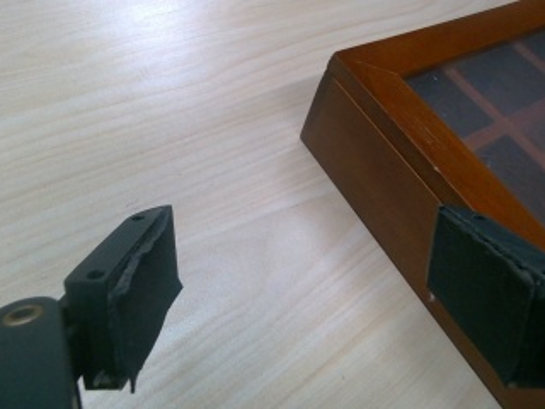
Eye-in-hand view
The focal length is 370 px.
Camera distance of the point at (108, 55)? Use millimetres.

approximately 227 millimetres

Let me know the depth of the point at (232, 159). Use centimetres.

approximately 21 centimetres

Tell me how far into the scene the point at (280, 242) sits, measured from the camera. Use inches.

approximately 7 inches

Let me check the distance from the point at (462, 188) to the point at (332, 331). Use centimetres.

approximately 8 centimetres

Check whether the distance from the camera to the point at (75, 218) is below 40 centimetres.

yes

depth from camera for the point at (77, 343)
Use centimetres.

approximately 6 centimetres

